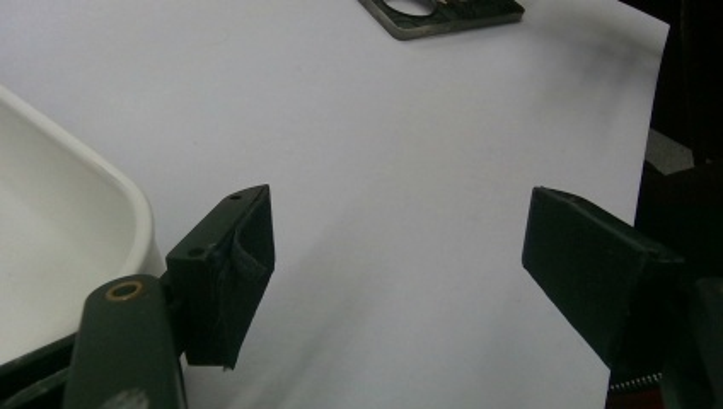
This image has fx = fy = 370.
What's the depth to the point at (x=374, y=309)?
A) 379 millimeters B) 176 millimeters C) 81 millimeters
=> B
If I drew a straight line from the point at (x=14, y=178) to the point at (x=635, y=264), how long would it be?
A) 165 millimeters B) 243 millimeters
=> B
Could you estimate how far the point at (x=449, y=142) is from the camera?
A) 477 millimeters B) 254 millimeters
=> B
Which is farther out, the point at (x=635, y=264) or the point at (x=14, y=178)?
A) the point at (x=635, y=264) B) the point at (x=14, y=178)
=> B
Which one is more distant from the lens: the point at (x=214, y=140) or the point at (x=497, y=157)?
A) the point at (x=497, y=157) B) the point at (x=214, y=140)
=> A
How far off is the point at (x=251, y=155) from whoever took this picture?
A) 214 millimeters B) 81 millimeters C) 349 millimeters D) 131 millimeters
=> A
